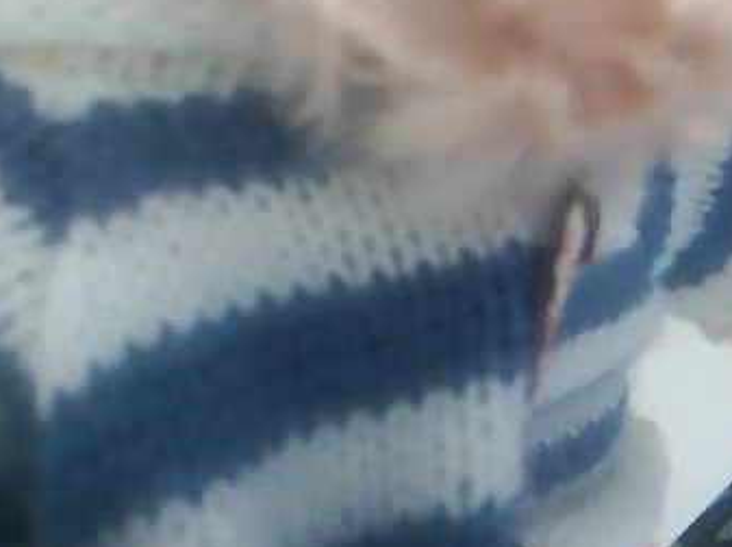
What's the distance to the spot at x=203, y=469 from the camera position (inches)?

2.9 in

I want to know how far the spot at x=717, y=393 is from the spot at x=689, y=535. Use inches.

5.9 in

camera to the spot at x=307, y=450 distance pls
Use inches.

3.0 in

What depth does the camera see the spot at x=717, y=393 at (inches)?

15.8 in

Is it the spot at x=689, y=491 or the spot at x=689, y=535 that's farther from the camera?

The spot at x=689, y=535

